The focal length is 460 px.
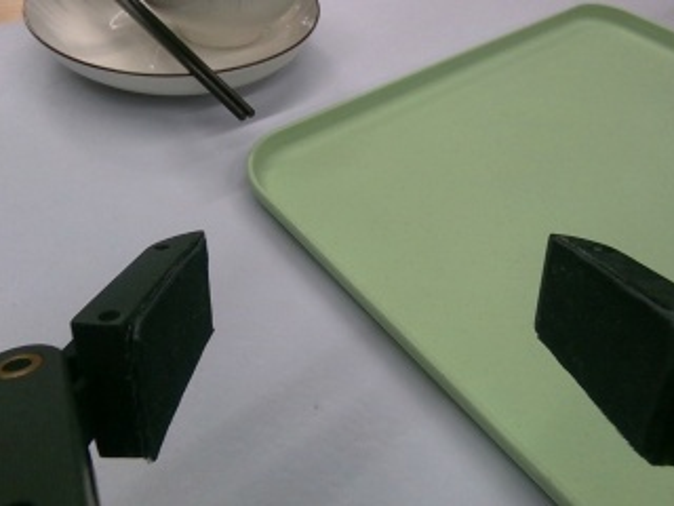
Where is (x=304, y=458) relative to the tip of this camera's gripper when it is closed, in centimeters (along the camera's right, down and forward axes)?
(-1.9, 6.4, 4.3)

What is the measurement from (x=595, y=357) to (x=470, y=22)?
368mm

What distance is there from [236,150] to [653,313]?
21.6cm

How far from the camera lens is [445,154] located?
0.258 meters

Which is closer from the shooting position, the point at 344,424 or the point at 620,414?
the point at 620,414

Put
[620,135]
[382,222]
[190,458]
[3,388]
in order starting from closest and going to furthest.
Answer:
[3,388]
[190,458]
[382,222]
[620,135]

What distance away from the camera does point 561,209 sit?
241 millimetres

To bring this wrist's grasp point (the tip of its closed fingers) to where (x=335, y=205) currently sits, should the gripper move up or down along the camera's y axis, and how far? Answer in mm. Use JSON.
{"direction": "up", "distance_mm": 30}

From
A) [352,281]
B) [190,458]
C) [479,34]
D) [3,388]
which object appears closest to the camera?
[3,388]

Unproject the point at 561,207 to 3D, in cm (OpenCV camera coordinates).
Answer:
(11.8, -2.4, 24.2)

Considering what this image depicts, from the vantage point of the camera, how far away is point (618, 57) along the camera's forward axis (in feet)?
1.180

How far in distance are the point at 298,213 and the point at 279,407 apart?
3.64 inches

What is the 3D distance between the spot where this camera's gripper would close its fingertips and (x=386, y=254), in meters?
0.096

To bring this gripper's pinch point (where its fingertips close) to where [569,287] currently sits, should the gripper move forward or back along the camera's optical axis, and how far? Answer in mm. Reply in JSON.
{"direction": "back", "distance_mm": 22}

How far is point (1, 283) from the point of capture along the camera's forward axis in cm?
18.6

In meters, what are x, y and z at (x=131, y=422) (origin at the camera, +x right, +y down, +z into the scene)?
(-0.032, 0.026, 0.070)

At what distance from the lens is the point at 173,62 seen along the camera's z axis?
0.939 ft

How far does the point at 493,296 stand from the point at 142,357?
16.3cm

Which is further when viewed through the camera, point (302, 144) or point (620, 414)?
point (302, 144)

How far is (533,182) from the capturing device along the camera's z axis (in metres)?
0.253

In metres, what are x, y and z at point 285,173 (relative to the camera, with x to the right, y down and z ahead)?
(-0.027, -0.041, 0.236)

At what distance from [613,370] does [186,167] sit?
214mm

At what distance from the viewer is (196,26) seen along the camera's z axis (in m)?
0.274

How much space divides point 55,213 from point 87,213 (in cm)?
1.4

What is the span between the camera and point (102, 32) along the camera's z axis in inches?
11.79

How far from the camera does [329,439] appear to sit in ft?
0.528

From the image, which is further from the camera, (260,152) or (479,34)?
(479,34)
